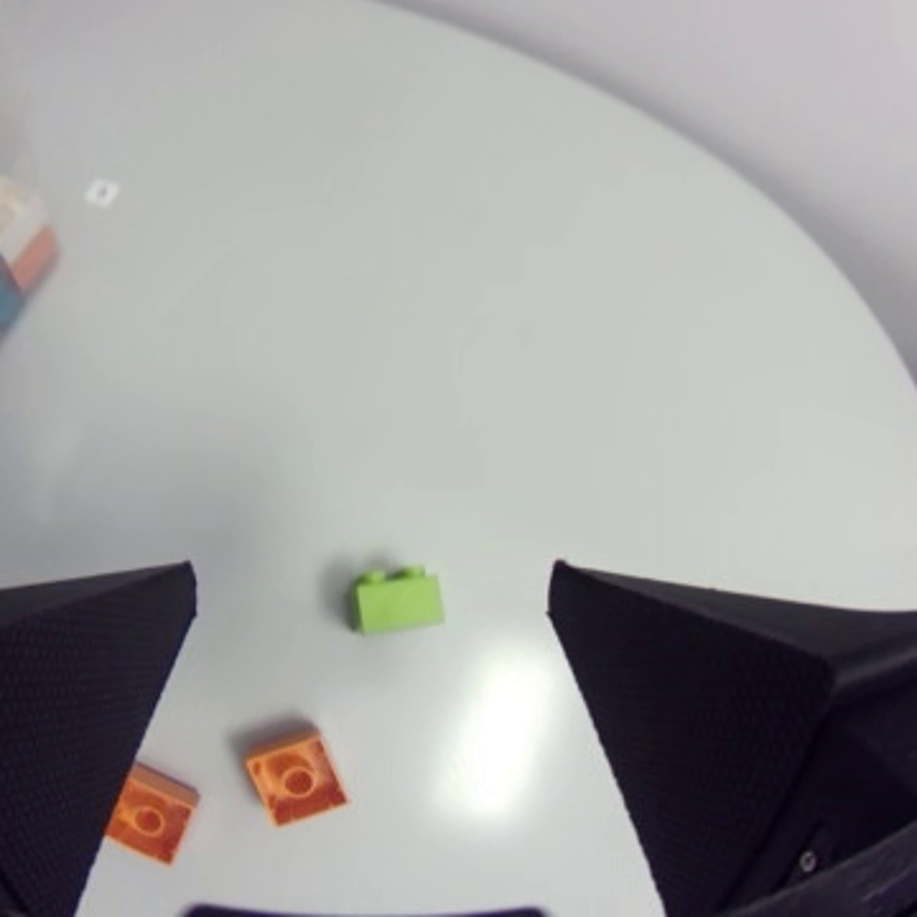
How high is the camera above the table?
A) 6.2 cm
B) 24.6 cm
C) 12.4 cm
B
